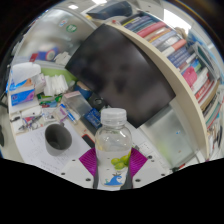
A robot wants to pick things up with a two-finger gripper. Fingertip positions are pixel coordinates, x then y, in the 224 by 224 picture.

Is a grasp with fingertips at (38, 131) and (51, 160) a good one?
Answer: No

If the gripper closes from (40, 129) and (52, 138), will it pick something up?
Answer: Yes

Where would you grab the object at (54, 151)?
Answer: [[43, 129], [58, 156]]

